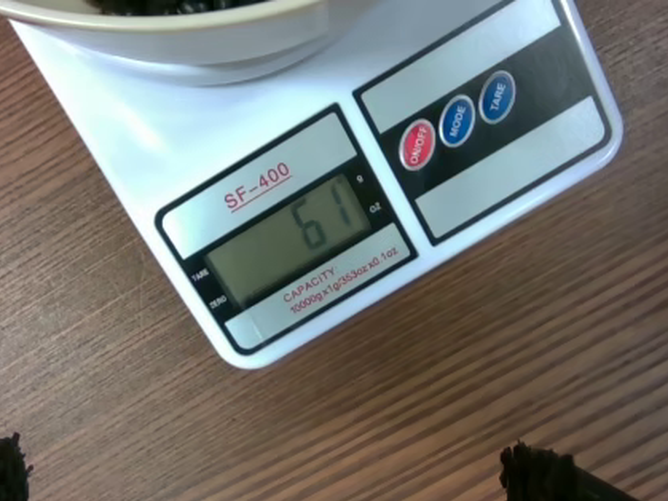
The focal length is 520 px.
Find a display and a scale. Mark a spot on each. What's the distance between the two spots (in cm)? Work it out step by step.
Display: at (314, 225), depth: about 16.5 cm
Scale: at (311, 181), depth: about 16.2 cm
Gap in the image plane: about 1.4 cm
Depth gap = 16.5 - 16.2 = 0.3 cm
Total distance = sqrt(gap in the image plane^2 + depth gap^2) = sqrt(1.4^2 + 0.3^2) = 1.4 cm
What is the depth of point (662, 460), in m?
0.191
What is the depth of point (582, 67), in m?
0.160
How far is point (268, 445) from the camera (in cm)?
19.2
